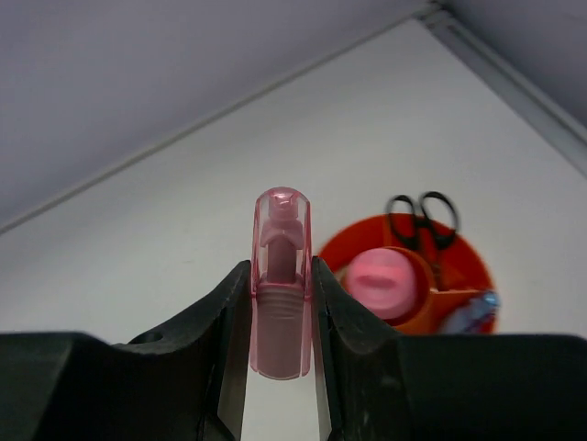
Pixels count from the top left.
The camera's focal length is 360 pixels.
How far away does pixel [446, 181] sit from the point where this was shot?
(A) 10.7 cm
(B) 42.3 cm
(C) 21.2 cm
B
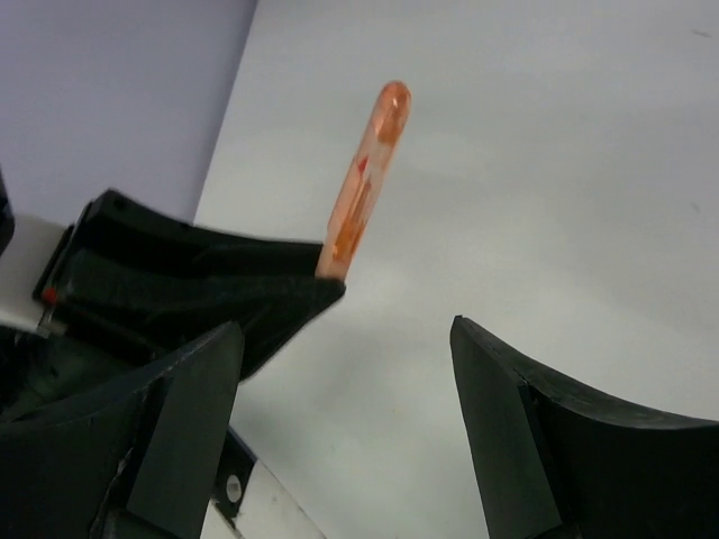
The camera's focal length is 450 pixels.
How far away does pixel [582, 37] sit from the point where this was shot?
(A) 31.4 cm
(B) 58.7 cm
(C) 109.5 cm
(D) 204.4 cm
A
